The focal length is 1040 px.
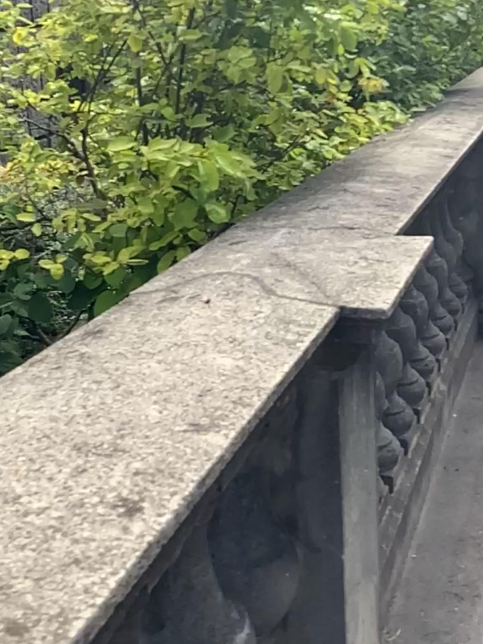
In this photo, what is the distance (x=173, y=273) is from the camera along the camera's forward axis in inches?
68.8

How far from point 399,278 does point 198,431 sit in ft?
2.50

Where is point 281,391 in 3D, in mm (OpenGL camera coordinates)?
(67, -117, -1759)

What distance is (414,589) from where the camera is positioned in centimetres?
279

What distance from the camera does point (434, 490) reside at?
3.31m

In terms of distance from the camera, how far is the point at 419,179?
2597 millimetres

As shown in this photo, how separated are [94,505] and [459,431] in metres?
2.98

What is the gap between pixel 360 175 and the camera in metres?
2.64

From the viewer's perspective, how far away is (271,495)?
69.0 inches

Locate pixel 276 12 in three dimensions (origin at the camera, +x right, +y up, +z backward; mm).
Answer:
(89, 775, -2555)

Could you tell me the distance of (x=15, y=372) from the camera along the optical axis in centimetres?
128

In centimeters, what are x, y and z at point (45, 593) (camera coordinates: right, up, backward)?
(-15, -21, -81)

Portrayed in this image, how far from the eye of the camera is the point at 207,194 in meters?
2.48

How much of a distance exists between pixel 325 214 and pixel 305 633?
2.74 ft

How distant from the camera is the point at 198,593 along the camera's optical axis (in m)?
1.52
